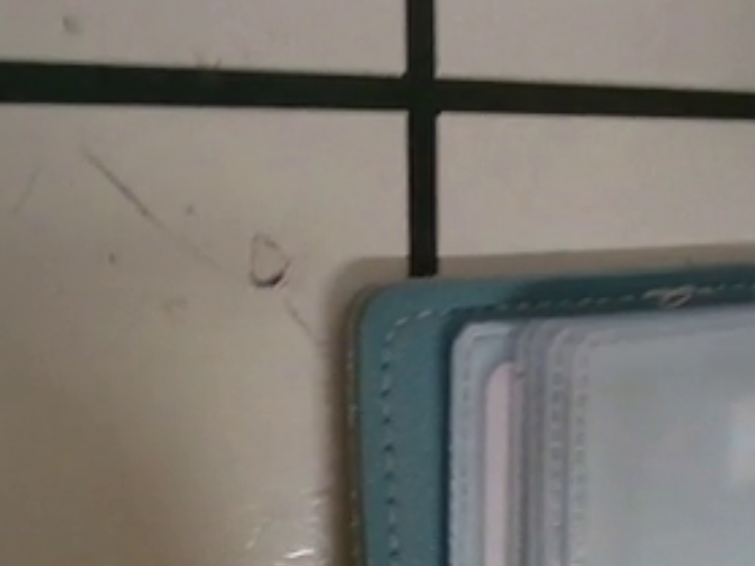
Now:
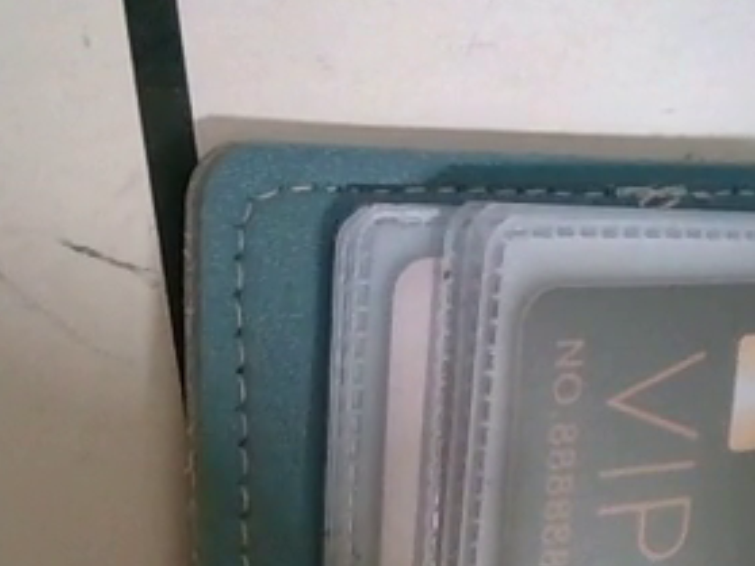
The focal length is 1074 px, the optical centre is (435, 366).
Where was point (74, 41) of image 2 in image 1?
[373, 179]
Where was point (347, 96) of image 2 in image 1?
[535, 225]
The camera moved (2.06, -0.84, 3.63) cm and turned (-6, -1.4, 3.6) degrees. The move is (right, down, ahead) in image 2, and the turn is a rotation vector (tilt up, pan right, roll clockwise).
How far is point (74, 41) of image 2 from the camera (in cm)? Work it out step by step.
Match in image 1: (373, 179)
Lens distortion: small
Corrected for the turn = (373, 179) rotated by (6, 1.4, -3.6) degrees = (383, 64)
Parallax in x = 383 - 74 = 309 px
Pixels from centre = 383 - 435 = -52 px
Depth = (focal length * move right - pixels from centre * move ahead) / parallax = (1074 * 2.06 - (-52) * 3.63) / 309 = (2212.44 - (-188.76)) / 309 = 2401.2 / 309 = 7.8 cm
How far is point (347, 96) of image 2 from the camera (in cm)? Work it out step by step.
Match in image 1: (535, 225)
Lens distortion: small
Corrected for the turn = (535, 225) rotated by (6, 1.4, -3.6) degrees = (551, 101)
Parallax in x = 551 - 347 = 204 px
Pixels from centre = 551 - 435 = 116 px
Depth = (focal length * move right - pixels from centre * move ahead) / parallax = (1074 * 2.06 - 116 * 3.63) / 204 = (2212.44 - 421.08) / 204 = 1791.36 / 204 = 8.8 cm
